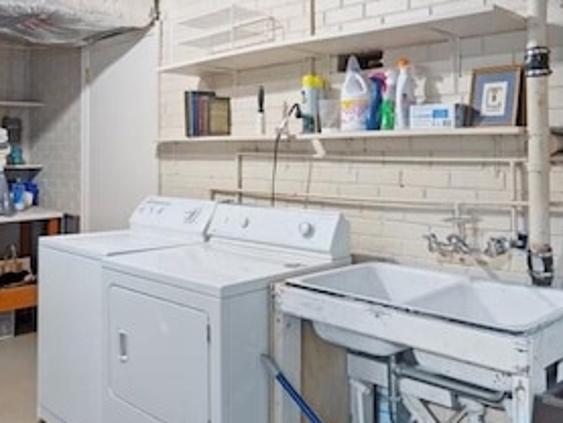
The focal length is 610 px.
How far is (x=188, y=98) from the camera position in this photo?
3338 millimetres

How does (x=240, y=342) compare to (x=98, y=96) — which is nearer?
(x=240, y=342)

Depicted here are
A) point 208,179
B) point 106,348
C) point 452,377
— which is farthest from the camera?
point 208,179

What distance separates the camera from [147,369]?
2.37 metres

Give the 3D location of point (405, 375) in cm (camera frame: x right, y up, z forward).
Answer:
(42, -55, 216)

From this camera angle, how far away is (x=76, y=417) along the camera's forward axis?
292 centimetres

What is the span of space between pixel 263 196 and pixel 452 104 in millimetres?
1181

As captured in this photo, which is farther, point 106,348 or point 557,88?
point 106,348

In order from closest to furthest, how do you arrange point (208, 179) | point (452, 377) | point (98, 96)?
point (452, 377) < point (208, 179) < point (98, 96)

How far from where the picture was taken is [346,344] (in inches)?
85.9

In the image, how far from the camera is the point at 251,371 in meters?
2.18

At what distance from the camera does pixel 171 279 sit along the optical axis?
2.24 meters

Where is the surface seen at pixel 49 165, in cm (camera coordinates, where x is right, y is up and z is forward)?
(-192, 39, 498)

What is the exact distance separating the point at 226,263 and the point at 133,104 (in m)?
1.92

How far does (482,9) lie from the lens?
6.57 ft

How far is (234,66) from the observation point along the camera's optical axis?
10.5ft

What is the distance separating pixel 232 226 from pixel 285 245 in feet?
1.18

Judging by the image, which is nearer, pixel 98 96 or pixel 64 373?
pixel 64 373

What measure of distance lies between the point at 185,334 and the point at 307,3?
1.69m

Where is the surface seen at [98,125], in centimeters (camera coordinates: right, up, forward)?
(-134, 64, 438)

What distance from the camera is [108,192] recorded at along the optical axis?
430cm

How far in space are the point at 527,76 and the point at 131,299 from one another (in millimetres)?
1679

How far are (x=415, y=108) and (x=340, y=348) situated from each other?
99 cm
